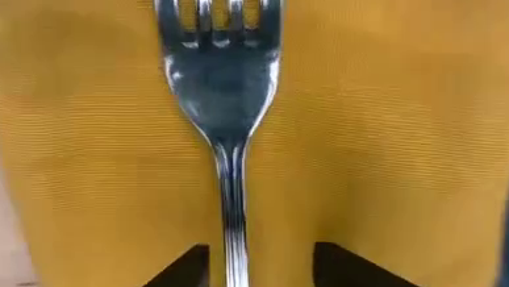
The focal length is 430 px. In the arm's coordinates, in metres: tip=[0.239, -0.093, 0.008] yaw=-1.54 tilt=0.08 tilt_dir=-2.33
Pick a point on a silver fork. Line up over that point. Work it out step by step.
Silver fork: at (218, 61)
Going straight down, the gripper lands at: (261, 253)
Gap right in the picture ≈ -0.011 m
Gap up in the picture ≈ 0.048 m
Picture right, in the arm's axes = (cos(yaw), sin(yaw)) = (cos(-1.54), sin(-1.54)) = (0.031, -1.000)
Picture up, in the arm's axes = (-sin(yaw), cos(yaw)) = (1.000, 0.031)
Move = gap right × picture right + gap up × picture up = -0.011 × (0.031, -1.000) + 0.048 × (1.000, 0.031) = (0.048, 0.012) m
Goal = tip + move = (0.239, -0.093) + (0.048, 0.012) = (0.287, -0.081) m
Distance to move = √(0.048² + 0.012²) = 0.049 m
Lined up already (within 0.02 m)? 0.049 ≥ 0.02, so no
